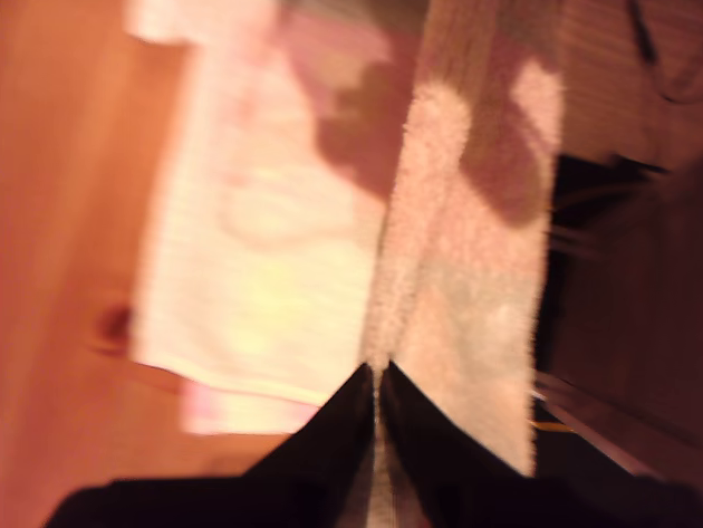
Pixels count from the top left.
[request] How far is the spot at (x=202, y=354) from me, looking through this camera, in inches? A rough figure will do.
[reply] 8 in
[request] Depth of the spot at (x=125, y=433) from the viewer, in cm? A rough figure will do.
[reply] 21 cm
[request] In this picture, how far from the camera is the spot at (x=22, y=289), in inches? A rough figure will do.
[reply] 8 in
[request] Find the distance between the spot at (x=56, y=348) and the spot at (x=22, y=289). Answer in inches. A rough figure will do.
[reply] 1 in
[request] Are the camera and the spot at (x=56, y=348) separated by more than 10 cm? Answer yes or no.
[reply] Yes
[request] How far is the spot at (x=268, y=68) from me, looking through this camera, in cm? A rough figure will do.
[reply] 22 cm
